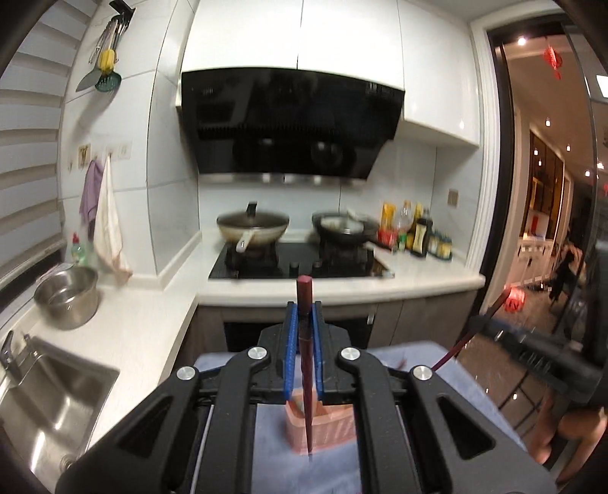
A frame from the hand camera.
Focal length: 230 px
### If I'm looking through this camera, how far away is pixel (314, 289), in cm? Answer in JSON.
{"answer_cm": 82.4}

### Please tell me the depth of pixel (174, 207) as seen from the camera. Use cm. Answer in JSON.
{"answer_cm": 84.4}

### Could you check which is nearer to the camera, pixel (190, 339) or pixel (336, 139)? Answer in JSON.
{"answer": "pixel (190, 339)"}

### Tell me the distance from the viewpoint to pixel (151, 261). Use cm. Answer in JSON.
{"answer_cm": 67.8}

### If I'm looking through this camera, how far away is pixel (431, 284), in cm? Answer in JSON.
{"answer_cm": 89.2}

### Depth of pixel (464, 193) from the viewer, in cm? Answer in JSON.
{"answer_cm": 107.8}

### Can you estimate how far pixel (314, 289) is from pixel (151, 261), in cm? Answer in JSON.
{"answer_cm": 58.6}

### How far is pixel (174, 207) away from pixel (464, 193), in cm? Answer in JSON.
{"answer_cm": 147.5}

